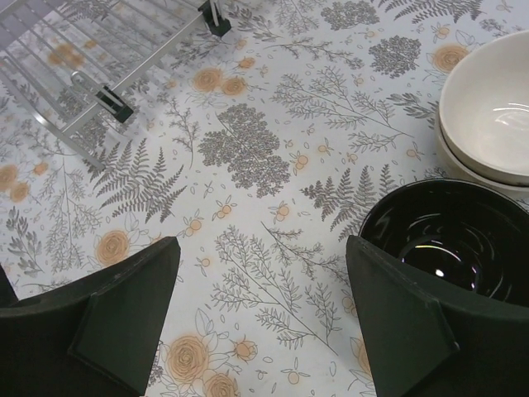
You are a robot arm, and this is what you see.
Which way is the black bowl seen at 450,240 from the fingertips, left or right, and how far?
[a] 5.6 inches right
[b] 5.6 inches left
[a] 5.6 inches right
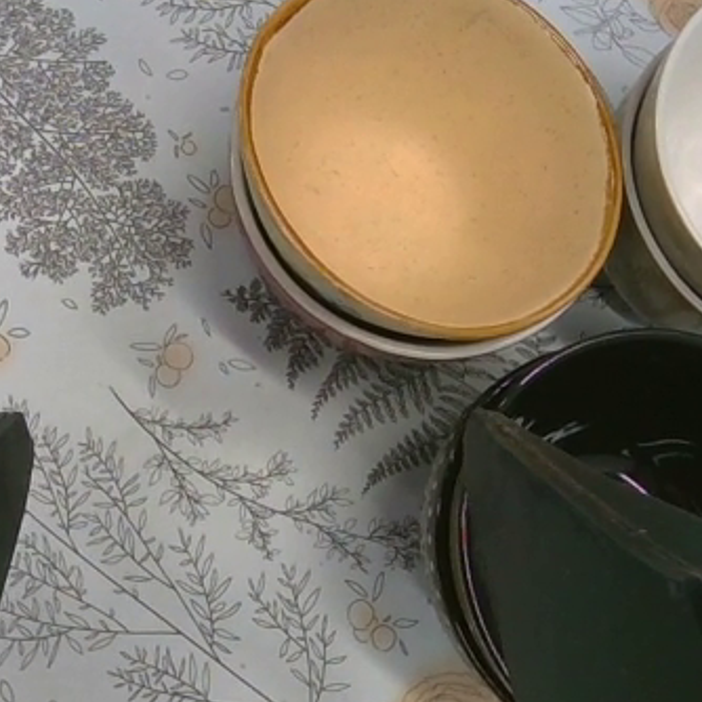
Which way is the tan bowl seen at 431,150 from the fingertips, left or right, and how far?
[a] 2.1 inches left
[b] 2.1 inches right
[b] 2.1 inches right
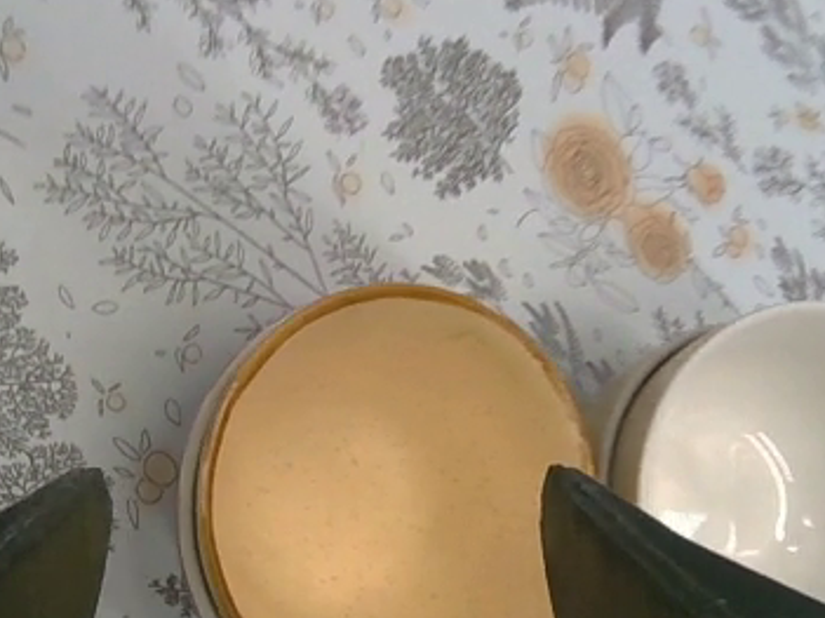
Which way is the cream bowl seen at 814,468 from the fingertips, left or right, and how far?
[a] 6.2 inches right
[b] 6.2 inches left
[a] 6.2 inches right
